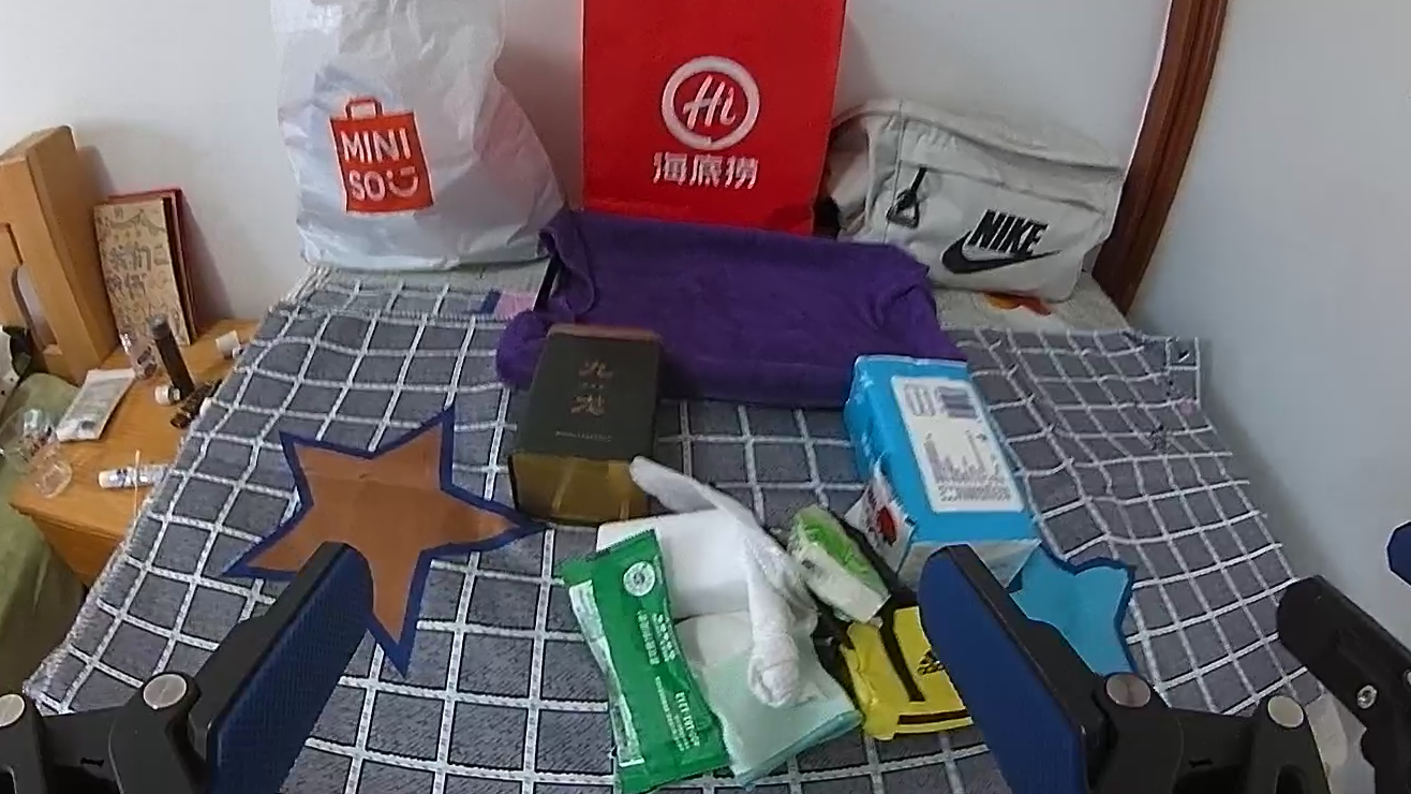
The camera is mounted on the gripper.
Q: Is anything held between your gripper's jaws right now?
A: No, the jaws are open and not gripping anything.
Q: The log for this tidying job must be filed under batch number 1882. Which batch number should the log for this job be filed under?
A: Batch number 1882.
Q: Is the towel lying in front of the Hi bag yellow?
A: No, it's purple.
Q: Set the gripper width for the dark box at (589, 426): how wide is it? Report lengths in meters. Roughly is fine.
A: 0.08 m
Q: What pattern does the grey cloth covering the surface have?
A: It has a grid of white lines forming checks.
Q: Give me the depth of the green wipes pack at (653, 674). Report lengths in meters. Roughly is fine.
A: 0.28 m
